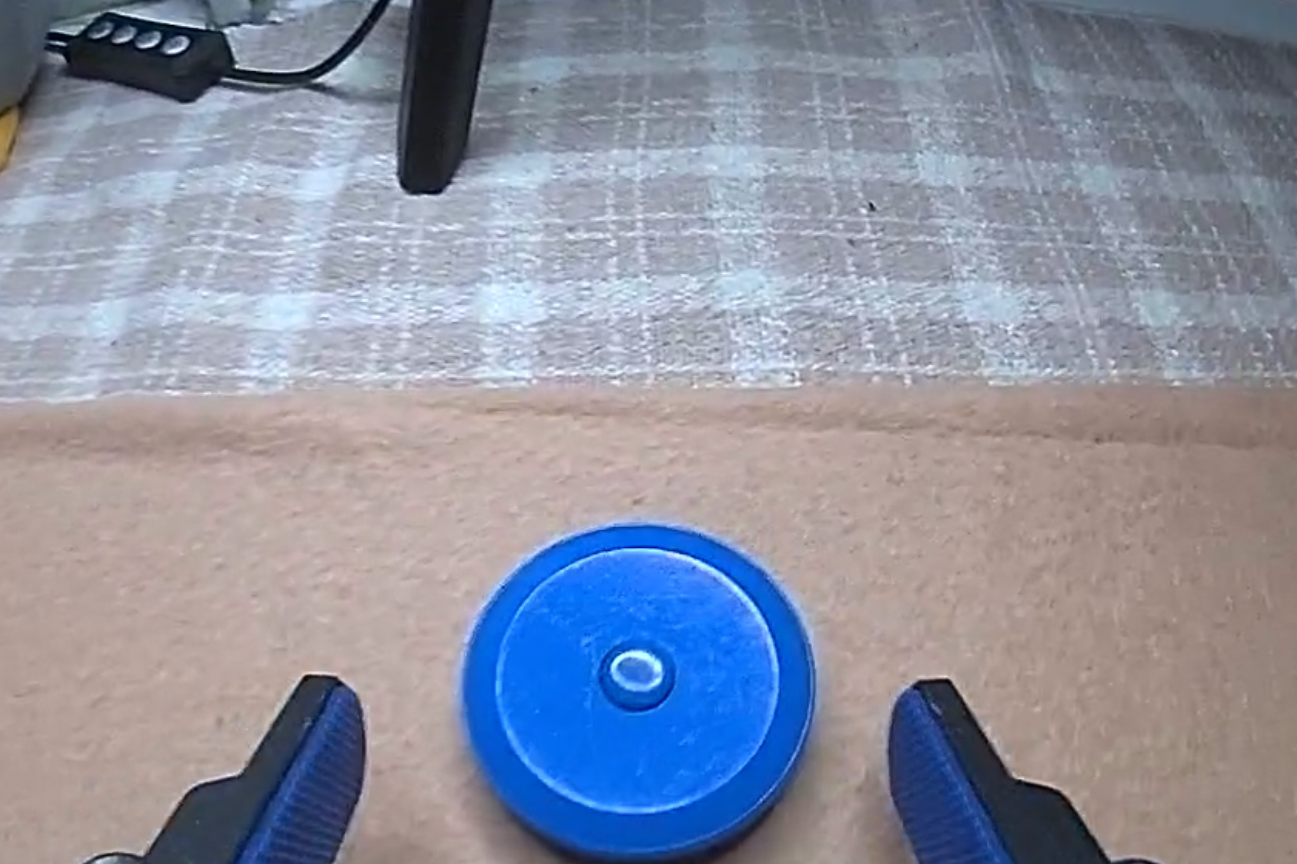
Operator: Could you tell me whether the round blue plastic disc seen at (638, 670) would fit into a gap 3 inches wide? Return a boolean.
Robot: true
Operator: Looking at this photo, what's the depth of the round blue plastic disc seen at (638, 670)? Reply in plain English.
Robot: Somewhere near 5.1 inches.
